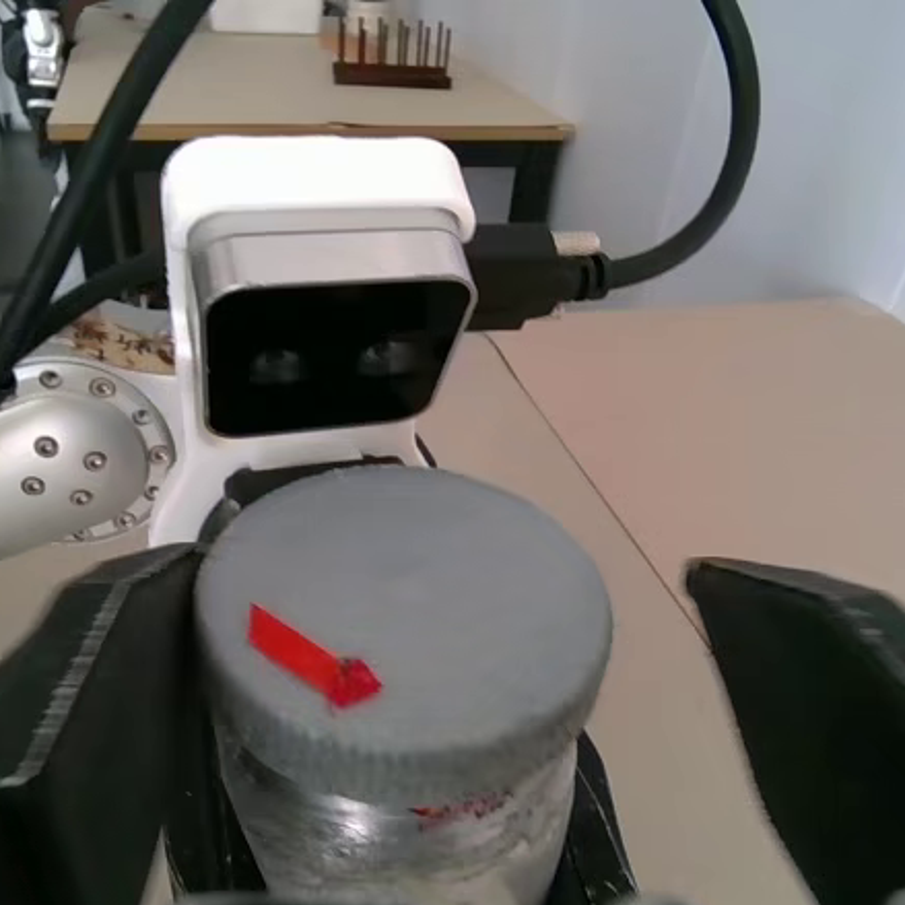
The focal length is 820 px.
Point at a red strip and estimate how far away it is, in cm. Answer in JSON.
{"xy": [345, 681], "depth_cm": 8.0}
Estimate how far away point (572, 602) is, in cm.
9.1
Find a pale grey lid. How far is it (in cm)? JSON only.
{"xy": [431, 576], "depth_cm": 9.4}
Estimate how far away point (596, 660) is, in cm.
8.5
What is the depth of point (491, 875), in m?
0.088
